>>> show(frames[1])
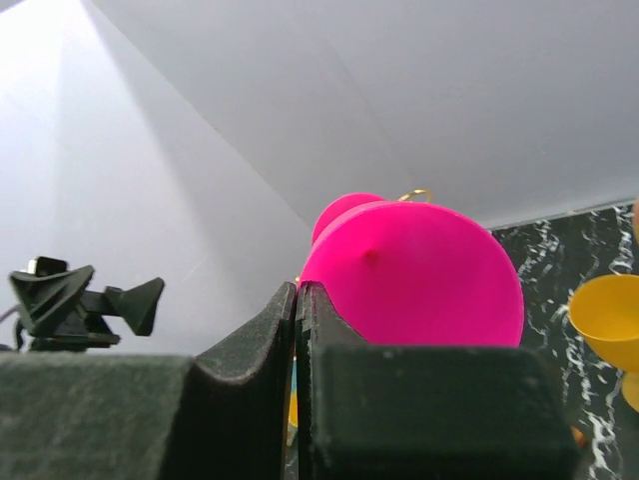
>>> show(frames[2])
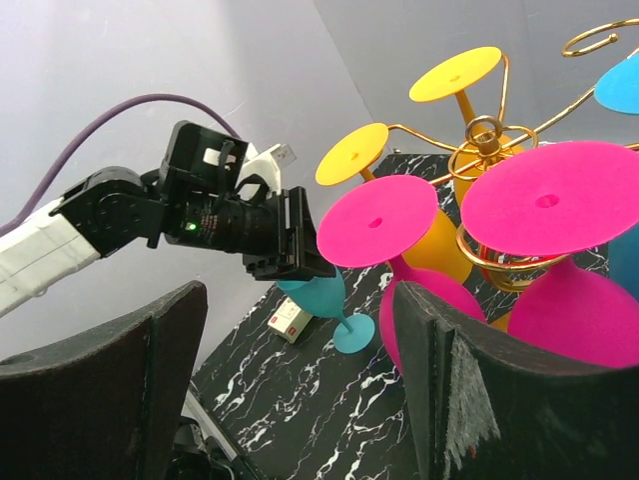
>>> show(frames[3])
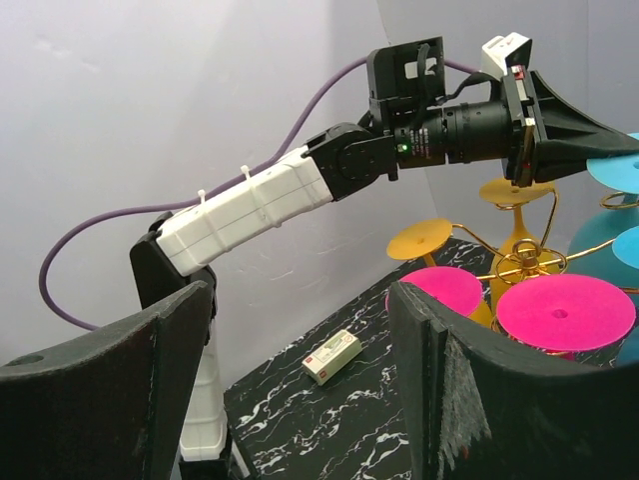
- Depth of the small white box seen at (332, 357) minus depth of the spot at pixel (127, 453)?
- 67.7 cm.
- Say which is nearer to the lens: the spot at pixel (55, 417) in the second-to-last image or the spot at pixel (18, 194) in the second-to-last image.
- The spot at pixel (55, 417) in the second-to-last image.
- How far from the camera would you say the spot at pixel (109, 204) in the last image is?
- 71.3 cm.
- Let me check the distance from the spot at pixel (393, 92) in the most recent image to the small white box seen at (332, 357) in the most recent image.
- 53.6 cm.
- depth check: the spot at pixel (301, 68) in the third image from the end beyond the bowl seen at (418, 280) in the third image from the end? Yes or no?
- Yes.
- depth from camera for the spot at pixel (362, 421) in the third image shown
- 64.6 cm.
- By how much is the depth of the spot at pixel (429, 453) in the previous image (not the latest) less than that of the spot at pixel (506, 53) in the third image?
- 28.2 cm.
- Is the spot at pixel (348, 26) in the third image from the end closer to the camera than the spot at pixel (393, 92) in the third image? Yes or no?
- No.
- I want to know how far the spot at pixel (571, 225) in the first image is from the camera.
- 69.9 cm.
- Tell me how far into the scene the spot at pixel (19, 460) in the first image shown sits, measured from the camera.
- 2.8 cm.
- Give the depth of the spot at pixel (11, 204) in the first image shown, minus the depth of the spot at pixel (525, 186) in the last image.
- 35.3 cm.
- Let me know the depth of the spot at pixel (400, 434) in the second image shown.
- 48.3 cm.
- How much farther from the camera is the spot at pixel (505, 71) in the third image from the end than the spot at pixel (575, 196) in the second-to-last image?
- 46.0 cm.
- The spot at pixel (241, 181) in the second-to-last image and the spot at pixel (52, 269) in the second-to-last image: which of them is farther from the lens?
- The spot at pixel (241, 181) in the second-to-last image.
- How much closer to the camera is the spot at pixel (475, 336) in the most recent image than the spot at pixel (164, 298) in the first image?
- 79.1 cm.
